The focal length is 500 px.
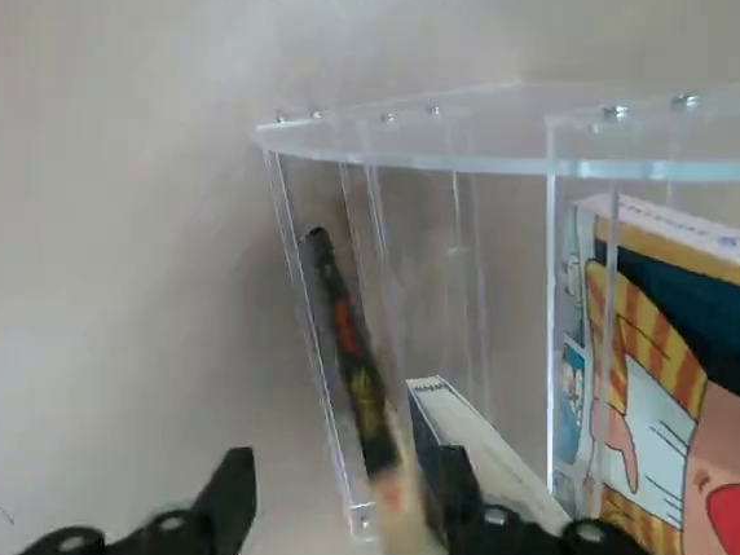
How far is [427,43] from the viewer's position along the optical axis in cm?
28.7

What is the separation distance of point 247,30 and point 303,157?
2.91 inches

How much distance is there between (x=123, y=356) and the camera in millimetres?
345

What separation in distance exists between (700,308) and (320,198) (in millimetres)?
237

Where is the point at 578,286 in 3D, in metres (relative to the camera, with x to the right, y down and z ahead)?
(0.064, 0.003, 0.152)

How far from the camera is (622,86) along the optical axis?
11.97 inches

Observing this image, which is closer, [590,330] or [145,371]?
[590,330]

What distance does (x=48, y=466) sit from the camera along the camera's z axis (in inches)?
14.71

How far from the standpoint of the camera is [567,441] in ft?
0.586

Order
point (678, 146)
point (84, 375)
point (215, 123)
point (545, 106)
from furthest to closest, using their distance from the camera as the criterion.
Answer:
point (84, 375) > point (215, 123) > point (545, 106) > point (678, 146)

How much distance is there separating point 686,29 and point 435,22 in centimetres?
15.0

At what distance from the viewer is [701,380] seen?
11.5 centimetres

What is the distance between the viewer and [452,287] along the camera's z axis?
1.120ft

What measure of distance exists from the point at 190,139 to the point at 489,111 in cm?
17.2

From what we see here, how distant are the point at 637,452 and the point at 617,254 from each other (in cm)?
6.0

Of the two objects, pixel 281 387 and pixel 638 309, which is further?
pixel 281 387

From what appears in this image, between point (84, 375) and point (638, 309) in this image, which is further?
point (84, 375)

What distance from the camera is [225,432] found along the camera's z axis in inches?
14.74

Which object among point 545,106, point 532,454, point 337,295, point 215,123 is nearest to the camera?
point 545,106

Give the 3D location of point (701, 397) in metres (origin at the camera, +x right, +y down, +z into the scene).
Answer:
(0.079, 0.029, 0.117)

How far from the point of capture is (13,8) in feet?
0.876

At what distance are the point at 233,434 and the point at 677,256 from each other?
0.337 meters

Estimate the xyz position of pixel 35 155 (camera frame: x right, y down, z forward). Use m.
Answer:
(-0.195, -0.071, 0.294)
